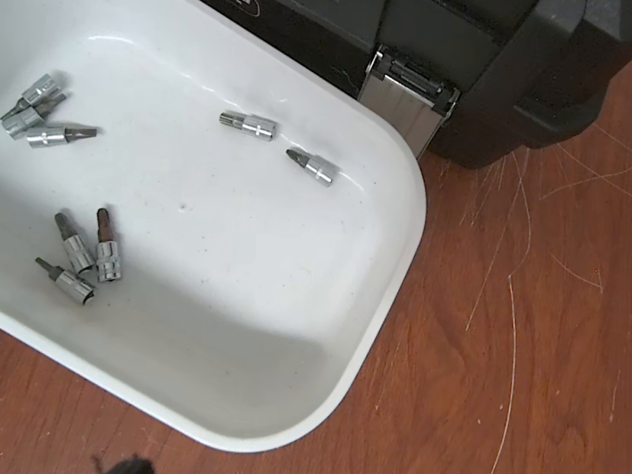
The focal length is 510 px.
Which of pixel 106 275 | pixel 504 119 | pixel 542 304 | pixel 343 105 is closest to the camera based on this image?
pixel 504 119

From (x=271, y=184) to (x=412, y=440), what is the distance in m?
0.162

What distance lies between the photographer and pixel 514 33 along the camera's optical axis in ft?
0.606

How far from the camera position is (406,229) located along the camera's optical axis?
0.857ft

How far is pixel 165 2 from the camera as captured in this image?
0.907 ft

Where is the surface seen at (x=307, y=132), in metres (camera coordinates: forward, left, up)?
(0.307, 0.003, 0.058)

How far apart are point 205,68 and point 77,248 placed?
114mm

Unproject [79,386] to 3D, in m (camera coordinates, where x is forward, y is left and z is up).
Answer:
(0.298, 0.119, -0.071)

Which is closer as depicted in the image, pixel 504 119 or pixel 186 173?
pixel 504 119

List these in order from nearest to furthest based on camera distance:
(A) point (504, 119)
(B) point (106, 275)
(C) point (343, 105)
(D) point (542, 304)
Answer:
1. (A) point (504, 119)
2. (C) point (343, 105)
3. (B) point (106, 275)
4. (D) point (542, 304)

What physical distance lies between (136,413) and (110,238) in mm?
88

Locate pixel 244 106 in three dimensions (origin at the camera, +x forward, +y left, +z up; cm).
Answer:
(31.7, 4.1, 7.4)

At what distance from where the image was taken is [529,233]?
0.324 metres

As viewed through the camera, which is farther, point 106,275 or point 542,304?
point 542,304

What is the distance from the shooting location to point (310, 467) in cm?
29.7

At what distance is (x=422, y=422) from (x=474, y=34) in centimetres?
20.6

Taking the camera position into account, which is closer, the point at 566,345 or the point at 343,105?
the point at 343,105

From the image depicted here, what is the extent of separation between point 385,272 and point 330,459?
0.347 feet

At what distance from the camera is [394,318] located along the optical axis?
0.311 meters

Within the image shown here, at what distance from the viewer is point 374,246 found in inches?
12.20

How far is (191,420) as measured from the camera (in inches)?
9.32

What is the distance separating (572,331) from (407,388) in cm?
11.4

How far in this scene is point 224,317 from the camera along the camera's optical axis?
303 millimetres
